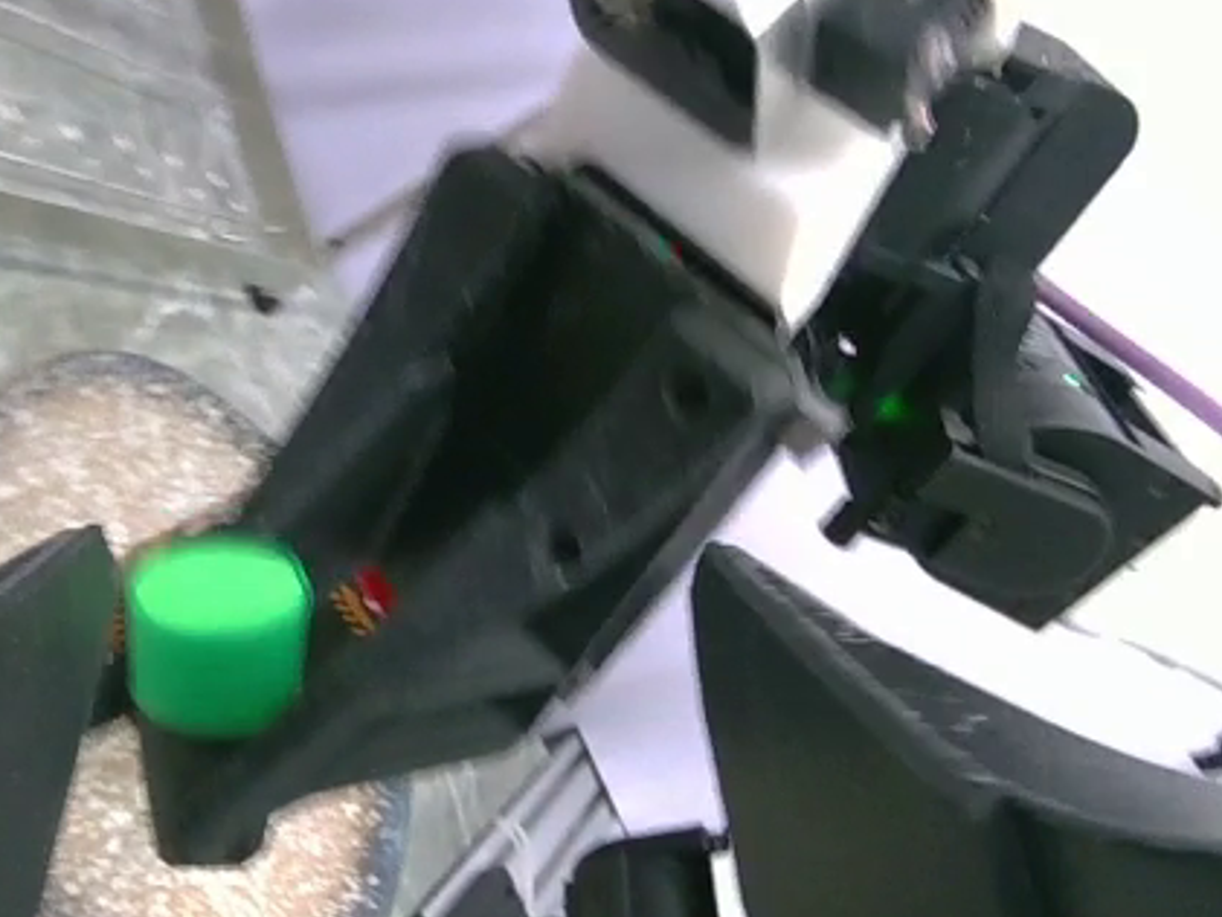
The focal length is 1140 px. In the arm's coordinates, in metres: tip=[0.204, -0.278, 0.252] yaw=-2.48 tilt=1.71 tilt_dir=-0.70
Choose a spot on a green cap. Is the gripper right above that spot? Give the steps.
Green cap: at (222, 607)
Going straight down, the gripper lands at: (228, 645)
Offset right in the image ≈ -0.004 m
Offset up in the image ≈ 0.005 m
Image right, in the arm's axes = (cos(yaw), sin(yaw)) = (cos(-2.48), sin(-2.48)) = (-0.789, -0.614)
Image up, in the arm's axes = (-sin(yaw), cos(yaw)) = (0.614, -0.789)
Move = offset right · image right + offset up · image up = -0.004 · (-0.789, -0.614) + 0.005 · (0.614, -0.789) = (0.006, -0.001) m
New position = tip + move = (0.204, -0.278) + (0.006, -0.001) = (0.210, -0.279) m
Distance to move = √(0.006² + (-0.001)²) = 0.006 m
Lined up (within 0.02 m)? 0.006 < 0.02, so yes
